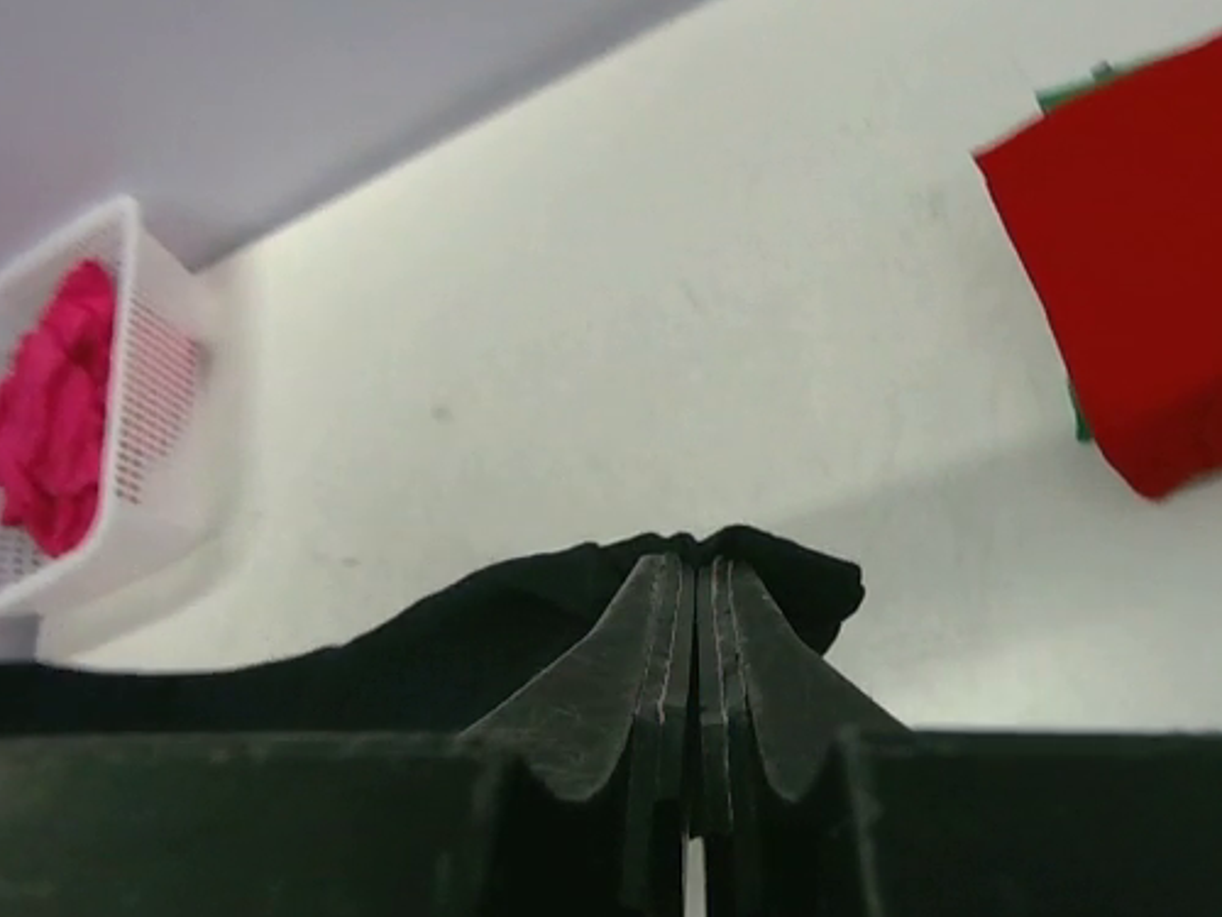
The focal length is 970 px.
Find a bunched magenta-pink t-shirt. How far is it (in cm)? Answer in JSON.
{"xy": [57, 412], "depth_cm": 86.6}
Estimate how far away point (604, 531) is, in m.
0.62
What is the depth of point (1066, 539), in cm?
48.5
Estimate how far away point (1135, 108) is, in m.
0.47
